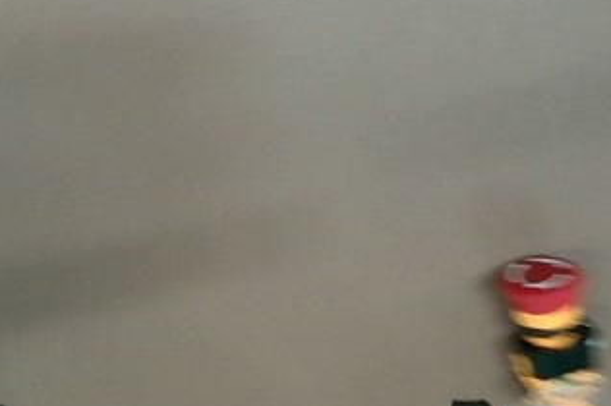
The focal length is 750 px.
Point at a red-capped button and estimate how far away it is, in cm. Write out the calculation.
Location: (548, 333)
Edges: (510, 344), (597, 328)
Apparent span = sqrt((597 - 510)**2 + (344 - 328)**2) = 88 px
True span ~ 4.4 cm
Depth = focal length * true span / apparent span = 750 * 4.4 / 88 = 37.5 cm
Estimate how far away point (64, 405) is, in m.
0.38
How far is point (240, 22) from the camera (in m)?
0.35
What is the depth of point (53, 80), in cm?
34.4
